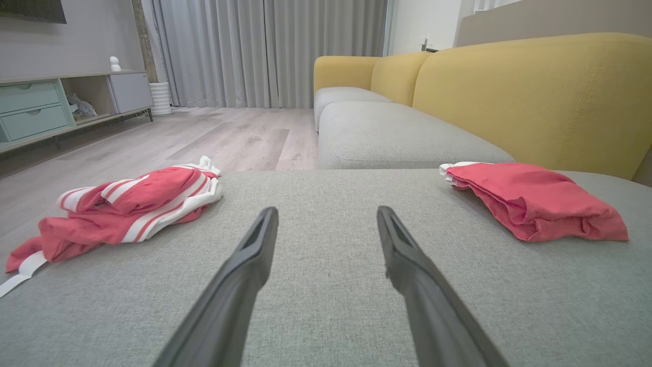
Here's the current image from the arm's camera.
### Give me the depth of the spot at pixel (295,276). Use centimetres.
22.4 centimetres

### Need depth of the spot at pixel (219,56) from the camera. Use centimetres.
330.6 centimetres

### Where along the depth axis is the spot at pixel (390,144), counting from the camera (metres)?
0.707 metres

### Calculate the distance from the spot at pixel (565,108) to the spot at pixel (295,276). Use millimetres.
831 millimetres

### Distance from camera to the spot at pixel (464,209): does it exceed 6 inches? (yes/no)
Yes

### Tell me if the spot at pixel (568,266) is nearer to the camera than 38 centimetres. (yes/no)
Yes

